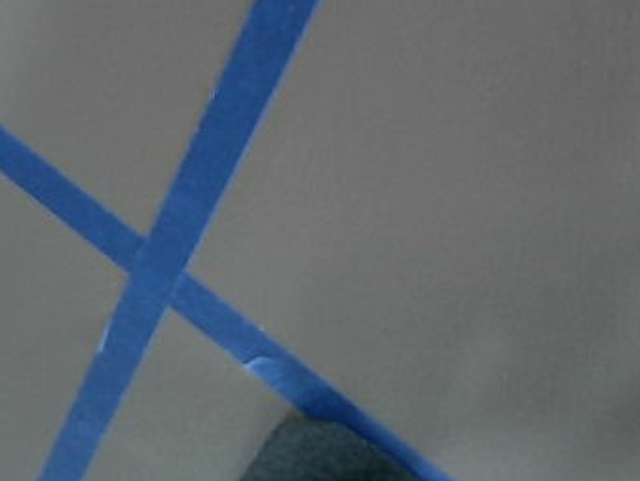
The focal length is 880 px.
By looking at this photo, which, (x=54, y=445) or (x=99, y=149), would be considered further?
(x=54, y=445)

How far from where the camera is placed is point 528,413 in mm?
151

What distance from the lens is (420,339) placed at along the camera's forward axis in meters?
0.15

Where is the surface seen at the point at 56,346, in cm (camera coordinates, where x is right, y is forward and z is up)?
(-5.9, 19.8, -2.4)

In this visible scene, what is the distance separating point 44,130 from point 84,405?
0.07 metres

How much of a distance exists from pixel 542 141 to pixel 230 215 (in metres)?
0.06

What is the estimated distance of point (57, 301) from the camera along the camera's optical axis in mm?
192

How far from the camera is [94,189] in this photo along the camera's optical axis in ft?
0.57

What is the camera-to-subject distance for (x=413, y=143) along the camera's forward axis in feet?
0.46

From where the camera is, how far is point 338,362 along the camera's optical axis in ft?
0.54

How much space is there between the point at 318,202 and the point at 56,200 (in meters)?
0.06

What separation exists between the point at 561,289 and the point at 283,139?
5.2cm

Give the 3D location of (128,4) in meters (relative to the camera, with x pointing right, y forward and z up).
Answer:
(-0.034, 0.154, 0.042)

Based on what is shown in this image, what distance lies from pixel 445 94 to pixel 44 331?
0.11 meters

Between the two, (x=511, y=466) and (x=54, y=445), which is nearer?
(x=511, y=466)

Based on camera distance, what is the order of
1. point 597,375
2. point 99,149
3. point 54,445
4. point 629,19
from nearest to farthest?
1. point 629,19
2. point 597,375
3. point 99,149
4. point 54,445

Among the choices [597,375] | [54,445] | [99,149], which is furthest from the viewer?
[54,445]

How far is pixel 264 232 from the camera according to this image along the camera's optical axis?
0.16m

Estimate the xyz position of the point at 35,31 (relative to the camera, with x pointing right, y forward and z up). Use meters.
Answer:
(-0.054, 0.166, 0.040)

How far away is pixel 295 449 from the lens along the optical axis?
6.83 inches

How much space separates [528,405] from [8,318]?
11.9 centimetres

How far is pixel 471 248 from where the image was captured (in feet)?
0.47

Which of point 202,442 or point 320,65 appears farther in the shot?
point 202,442
